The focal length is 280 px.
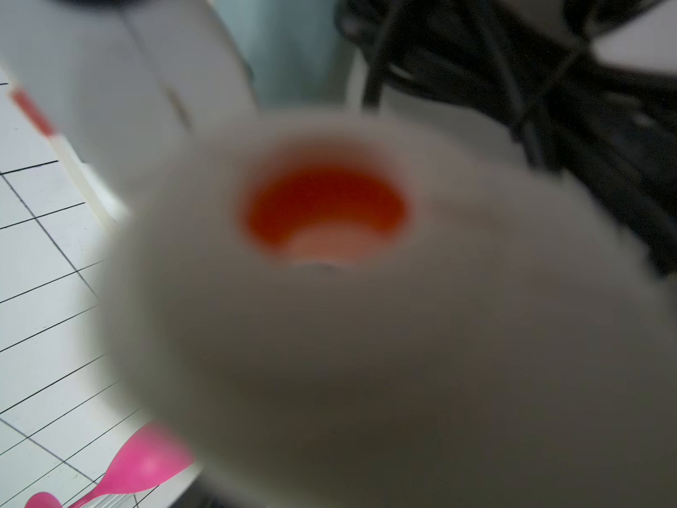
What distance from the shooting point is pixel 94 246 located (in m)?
0.404

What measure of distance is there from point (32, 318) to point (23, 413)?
0.125 m

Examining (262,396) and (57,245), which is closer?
(262,396)

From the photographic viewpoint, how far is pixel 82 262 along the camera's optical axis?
401 mm

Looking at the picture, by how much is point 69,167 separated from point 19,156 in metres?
0.039

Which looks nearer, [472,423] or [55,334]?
[472,423]

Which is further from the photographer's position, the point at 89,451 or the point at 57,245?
the point at 89,451

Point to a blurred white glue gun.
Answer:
[375,307]

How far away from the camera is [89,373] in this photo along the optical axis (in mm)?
439

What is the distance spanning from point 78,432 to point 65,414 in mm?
37

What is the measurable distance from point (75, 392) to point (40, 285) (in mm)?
157

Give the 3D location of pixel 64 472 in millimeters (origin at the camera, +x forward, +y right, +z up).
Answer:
(448, -407, -305)

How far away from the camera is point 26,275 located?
0.371m

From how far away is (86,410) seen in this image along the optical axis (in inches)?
17.57

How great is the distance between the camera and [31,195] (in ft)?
1.156

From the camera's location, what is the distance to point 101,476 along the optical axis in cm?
48.2

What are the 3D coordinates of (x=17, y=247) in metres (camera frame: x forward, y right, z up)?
(0.359, -0.378, 0.008)

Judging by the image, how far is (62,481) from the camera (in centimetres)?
44.8
